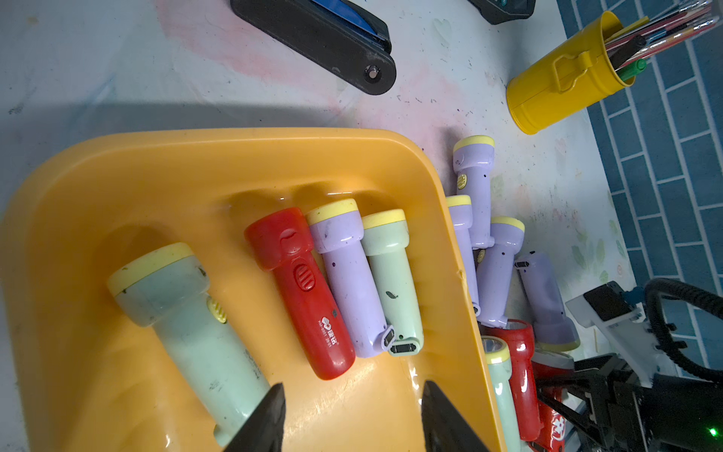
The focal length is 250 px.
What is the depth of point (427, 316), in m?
0.244
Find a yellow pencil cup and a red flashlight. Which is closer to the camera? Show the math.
Yellow pencil cup: pixel (571, 79), depth ≈ 32.9 cm
Red flashlight: pixel (279, 236), depth ≈ 17.6 cm
Comparison: 17.6 < 32.9
Closer to the camera: red flashlight
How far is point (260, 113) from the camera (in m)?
0.223
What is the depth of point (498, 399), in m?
0.261
